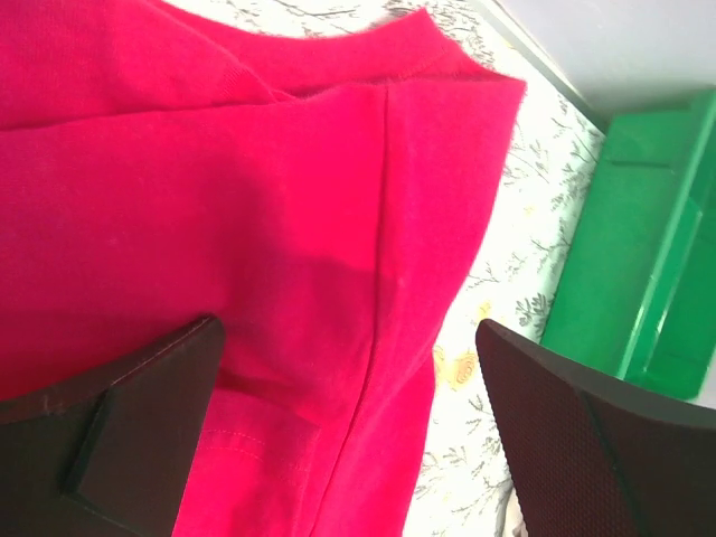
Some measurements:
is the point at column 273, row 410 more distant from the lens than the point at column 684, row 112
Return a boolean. False
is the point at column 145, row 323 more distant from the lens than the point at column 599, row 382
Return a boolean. True
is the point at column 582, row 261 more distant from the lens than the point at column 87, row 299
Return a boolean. True
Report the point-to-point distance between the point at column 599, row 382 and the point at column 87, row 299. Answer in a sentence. The distance separating the point at column 599, row 382 and the point at column 87, row 299 is roughly 12.4 centimeters.
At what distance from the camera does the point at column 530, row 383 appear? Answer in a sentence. The camera is separated from the point at column 530, row 383 by 10.3 centimeters.
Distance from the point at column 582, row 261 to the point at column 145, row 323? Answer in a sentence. Measured in 3D, the distance from the point at column 145, row 323 to the point at column 582, row 261 is 29.3 centimeters.
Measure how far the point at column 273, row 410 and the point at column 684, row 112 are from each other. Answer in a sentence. From the point at column 273, row 410 to the point at column 684, row 112 it is 30.6 centimeters.
